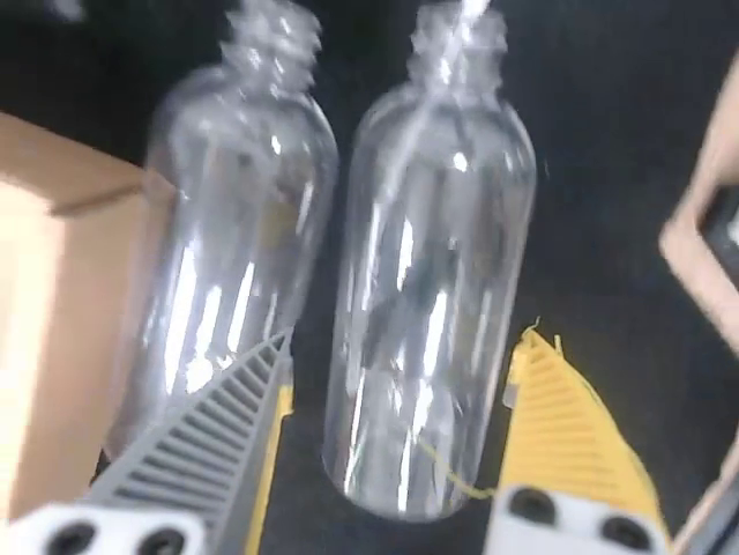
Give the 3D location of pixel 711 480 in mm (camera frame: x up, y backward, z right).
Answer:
(-64, -161, 110)

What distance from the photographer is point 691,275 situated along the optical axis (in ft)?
0.480

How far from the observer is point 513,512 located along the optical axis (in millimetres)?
76

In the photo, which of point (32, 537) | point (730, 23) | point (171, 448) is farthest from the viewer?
point (730, 23)

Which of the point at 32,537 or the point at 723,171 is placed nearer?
the point at 32,537

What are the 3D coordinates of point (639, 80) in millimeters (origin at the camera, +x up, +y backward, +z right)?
(50, -137, 74)

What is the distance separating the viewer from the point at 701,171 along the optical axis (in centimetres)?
14.0

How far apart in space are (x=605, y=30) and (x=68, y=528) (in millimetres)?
155

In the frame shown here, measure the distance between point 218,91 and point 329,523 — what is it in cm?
14.1

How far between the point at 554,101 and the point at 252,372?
0.104 m

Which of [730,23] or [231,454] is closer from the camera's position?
[231,454]

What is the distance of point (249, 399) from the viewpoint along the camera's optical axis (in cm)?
10.5

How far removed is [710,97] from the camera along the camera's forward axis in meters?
0.136

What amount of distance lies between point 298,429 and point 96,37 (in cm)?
13.1

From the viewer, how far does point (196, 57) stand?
147 millimetres

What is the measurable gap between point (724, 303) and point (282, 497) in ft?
0.484

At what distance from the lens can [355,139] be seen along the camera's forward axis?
0.146 meters

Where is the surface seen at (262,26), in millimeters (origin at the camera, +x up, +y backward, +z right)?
(66, -142, -25)

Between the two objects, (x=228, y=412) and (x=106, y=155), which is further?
(x=106, y=155)

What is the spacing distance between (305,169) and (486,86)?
53 millimetres

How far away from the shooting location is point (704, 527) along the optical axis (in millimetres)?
162

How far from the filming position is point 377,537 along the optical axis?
0.582 feet

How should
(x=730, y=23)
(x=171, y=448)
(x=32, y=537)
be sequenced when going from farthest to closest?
(x=730, y=23) → (x=171, y=448) → (x=32, y=537)
